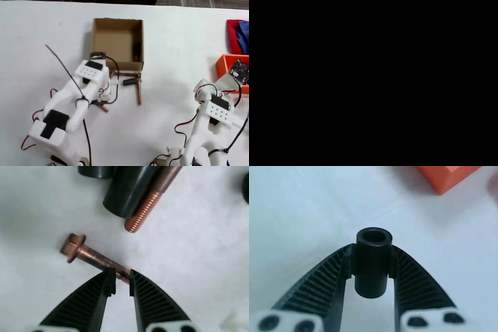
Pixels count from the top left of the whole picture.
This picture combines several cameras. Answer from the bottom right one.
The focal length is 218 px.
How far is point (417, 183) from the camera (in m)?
0.195
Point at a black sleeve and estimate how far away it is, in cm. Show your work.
Position in the image: (373, 266)
Endpoints: (368, 298), (376, 227)
Size in the image = √((376 − 368)² + (298 − 227)²) = 71 px
Physical size ≈ 4.3 cm
Distance from the camera = focal length × physical size / size in the image = 218 × 4.3 / 71 = 13.2 cm
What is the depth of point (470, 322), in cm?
7.4
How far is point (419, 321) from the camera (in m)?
0.075
